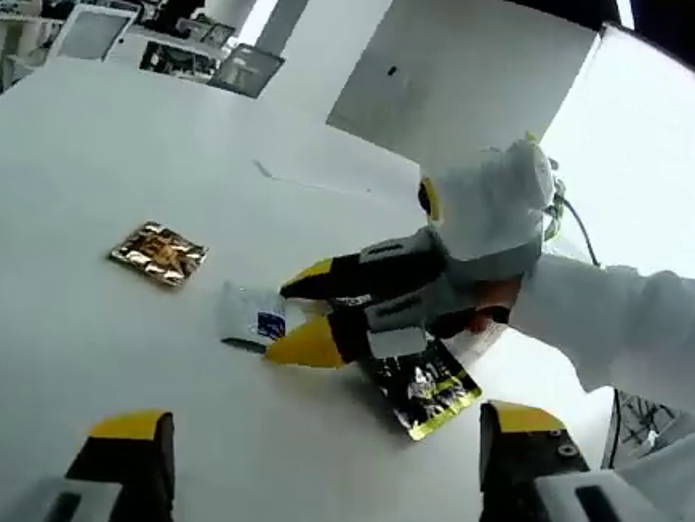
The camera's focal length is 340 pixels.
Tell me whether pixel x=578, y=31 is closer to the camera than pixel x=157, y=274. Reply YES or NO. NO
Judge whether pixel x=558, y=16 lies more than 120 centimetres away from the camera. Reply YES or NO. YES
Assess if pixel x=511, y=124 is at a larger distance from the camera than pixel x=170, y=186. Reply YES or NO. YES
